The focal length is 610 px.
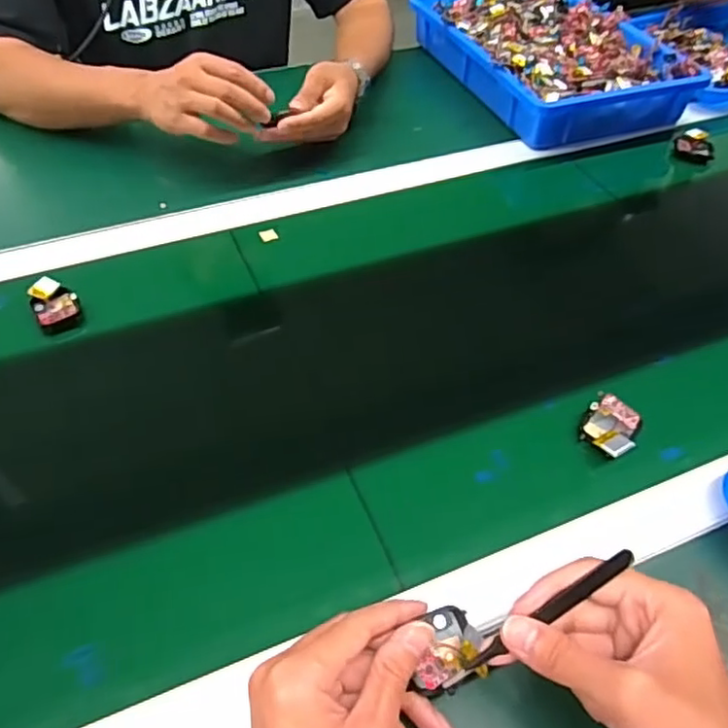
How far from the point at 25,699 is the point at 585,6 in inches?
39.59

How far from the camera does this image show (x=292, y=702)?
0.281 metres

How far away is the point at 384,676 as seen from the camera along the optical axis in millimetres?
307

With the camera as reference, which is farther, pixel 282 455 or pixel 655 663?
pixel 282 455

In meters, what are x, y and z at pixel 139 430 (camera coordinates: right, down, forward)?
(-0.307, 0.090, 0.831)

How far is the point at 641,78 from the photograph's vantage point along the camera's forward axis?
0.767 meters

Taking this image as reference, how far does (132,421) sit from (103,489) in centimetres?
9.5

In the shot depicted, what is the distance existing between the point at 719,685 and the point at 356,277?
841mm

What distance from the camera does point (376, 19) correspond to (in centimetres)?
81.5

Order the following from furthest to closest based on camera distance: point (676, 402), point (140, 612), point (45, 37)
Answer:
point (45, 37), point (676, 402), point (140, 612)

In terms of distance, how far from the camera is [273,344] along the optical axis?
96.5 centimetres

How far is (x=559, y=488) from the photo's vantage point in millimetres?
445

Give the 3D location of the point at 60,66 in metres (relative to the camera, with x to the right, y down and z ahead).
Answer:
(-0.333, -0.327, 0.665)

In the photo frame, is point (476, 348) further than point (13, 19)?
Yes

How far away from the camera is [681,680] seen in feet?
0.925

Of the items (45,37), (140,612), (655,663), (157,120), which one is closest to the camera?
(655,663)

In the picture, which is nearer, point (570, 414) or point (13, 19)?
point (570, 414)

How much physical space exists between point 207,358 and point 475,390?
2.828 ft

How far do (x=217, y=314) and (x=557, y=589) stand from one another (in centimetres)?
68.3

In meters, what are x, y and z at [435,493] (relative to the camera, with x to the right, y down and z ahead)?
(0.052, 0.094, 0.444)

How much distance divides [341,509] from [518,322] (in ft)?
4.023

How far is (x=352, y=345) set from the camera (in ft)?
3.557

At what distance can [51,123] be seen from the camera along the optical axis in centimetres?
68.8
